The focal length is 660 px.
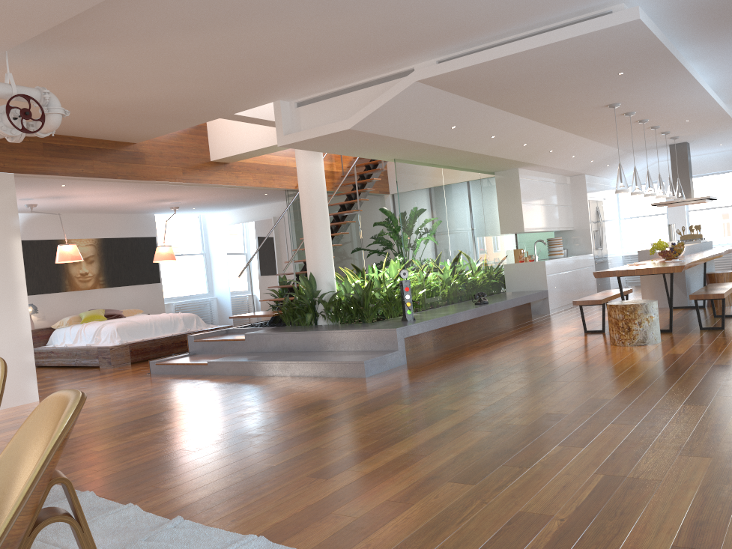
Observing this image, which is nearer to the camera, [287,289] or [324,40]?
[324,40]

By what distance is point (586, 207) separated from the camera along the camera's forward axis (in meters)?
12.1

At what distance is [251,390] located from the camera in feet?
19.6

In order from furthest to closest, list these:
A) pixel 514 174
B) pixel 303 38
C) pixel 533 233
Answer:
pixel 533 233
pixel 514 174
pixel 303 38

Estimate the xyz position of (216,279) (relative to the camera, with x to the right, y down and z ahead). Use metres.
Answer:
(-3.02, 0.11, 13.47)

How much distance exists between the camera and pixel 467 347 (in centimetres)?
731

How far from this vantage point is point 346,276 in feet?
32.5

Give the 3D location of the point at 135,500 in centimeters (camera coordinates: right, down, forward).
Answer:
(-111, 109, 320)

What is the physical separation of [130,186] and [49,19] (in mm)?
4922

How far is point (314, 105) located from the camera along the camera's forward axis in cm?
643

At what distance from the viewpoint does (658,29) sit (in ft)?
16.8

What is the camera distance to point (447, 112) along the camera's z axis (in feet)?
21.6

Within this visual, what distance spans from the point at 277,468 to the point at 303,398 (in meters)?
1.84

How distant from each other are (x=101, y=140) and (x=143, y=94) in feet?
6.03

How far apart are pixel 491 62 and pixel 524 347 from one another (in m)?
3.01

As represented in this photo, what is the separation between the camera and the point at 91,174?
7.28 meters

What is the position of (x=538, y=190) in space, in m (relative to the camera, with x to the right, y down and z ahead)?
(2.81, -1.37, 10.84)

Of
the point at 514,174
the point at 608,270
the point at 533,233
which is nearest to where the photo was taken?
the point at 608,270

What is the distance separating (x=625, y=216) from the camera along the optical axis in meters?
14.3

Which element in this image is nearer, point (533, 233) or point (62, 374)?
point (62, 374)

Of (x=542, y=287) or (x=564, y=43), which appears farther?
(x=542, y=287)

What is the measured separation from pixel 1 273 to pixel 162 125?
7.11ft

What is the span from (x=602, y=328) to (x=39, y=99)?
6232 mm
